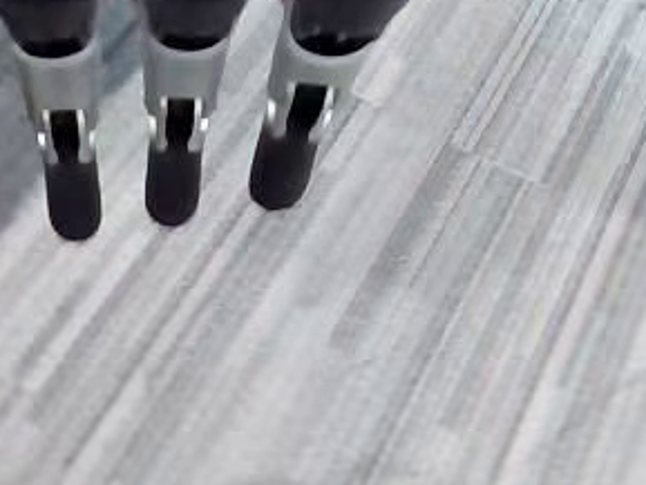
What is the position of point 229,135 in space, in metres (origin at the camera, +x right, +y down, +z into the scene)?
(-0.092, -0.103, 0.699)

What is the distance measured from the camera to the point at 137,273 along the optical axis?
60.1cm

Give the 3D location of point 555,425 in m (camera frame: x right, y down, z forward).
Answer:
(0.188, 0.154, 0.620)

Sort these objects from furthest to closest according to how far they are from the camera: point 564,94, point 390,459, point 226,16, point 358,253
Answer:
point 564,94 → point 358,253 → point 390,459 → point 226,16

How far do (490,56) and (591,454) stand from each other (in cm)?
41.6

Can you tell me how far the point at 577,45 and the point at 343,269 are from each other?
38.0 centimetres

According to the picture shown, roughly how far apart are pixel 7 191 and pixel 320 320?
30.6cm

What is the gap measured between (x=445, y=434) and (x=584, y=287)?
0.658 feet

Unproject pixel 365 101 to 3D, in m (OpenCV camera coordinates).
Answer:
(0.036, -0.135, 0.754)

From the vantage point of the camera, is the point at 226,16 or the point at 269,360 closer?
the point at 226,16

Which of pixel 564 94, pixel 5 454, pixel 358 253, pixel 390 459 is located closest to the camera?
pixel 5 454

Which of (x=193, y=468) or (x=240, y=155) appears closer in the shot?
(x=193, y=468)

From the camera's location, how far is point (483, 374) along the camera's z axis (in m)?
0.629

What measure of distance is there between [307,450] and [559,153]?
1.313 feet

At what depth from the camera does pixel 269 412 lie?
1.856 ft

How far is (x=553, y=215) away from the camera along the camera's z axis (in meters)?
0.733

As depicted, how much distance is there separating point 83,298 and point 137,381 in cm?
8.9

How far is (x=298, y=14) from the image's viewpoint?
11.7 cm

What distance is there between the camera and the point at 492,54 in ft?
2.696

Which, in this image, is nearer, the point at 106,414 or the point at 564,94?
the point at 106,414

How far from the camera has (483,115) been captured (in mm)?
777

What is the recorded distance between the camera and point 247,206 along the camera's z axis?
66.2 centimetres

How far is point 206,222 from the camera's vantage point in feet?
2.115
